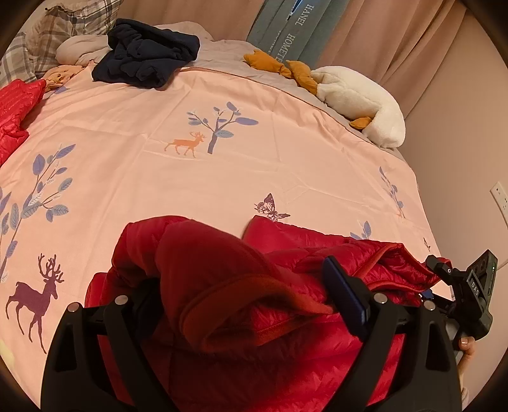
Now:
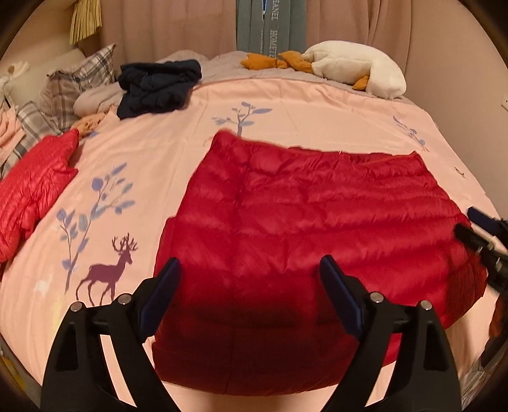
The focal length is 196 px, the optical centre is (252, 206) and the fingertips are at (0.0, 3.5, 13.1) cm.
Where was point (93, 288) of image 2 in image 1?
[21, 313]
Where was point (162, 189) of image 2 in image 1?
[100, 204]
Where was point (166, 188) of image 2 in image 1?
[105, 204]
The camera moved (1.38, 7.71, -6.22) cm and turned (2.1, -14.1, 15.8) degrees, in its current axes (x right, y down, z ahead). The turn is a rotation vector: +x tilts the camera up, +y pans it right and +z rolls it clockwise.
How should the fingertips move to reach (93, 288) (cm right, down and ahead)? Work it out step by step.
Same point in image 1: (21, 313)
Lens distortion: too large to triangulate
Estimated depth ~ 17.4 cm
Right of the camera ~ -20.5 cm
Down from the camera ~ 10.6 cm
Offset = (right, down, depth) - fingertips = (-20.5, 10.6, 17.4) - (0.0, 3.5, 13.1) = (-20.5, 7.1, 4.3) cm
Between the fingers? no
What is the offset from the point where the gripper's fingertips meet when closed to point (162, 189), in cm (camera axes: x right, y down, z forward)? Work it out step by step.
Same point in image 1: (100, 204)
Lens distortion: too large to triangulate
Estimated depth ~ 29.6 cm
Right of the camera ~ -14.6 cm
Down from the camera ~ -2.7 cm
Offset = (right, down, depth) - fingertips = (-14.6, -2.7, 29.6) - (0.0, 3.5, 13.1) = (-14.6, -6.2, 16.5) cm
Between the fingers? no
